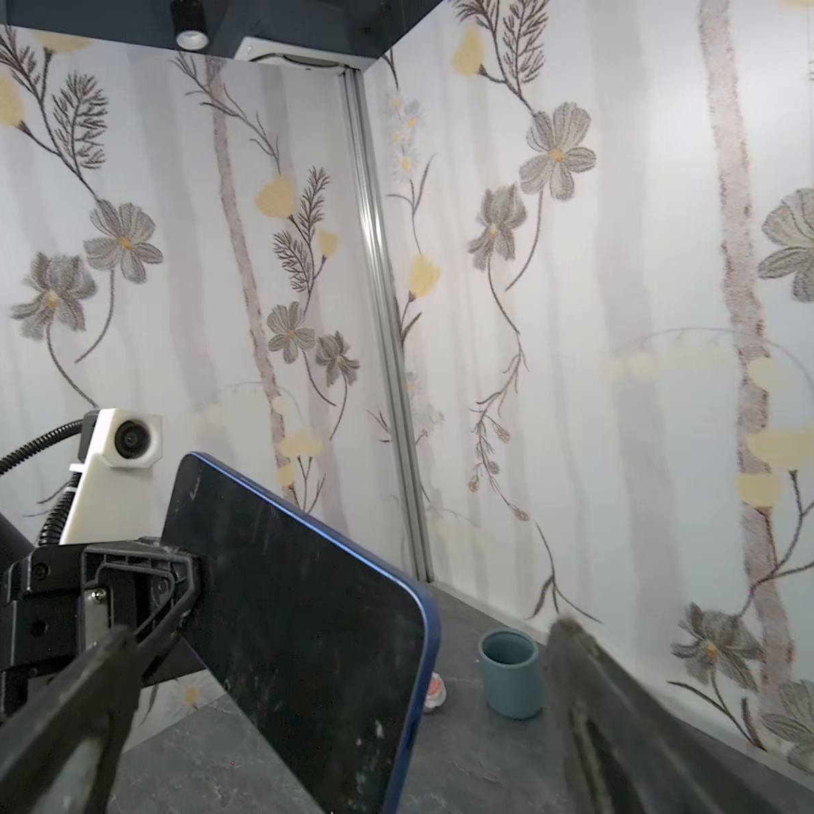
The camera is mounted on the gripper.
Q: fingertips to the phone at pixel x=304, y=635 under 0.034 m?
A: No.
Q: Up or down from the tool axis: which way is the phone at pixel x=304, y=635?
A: Down.
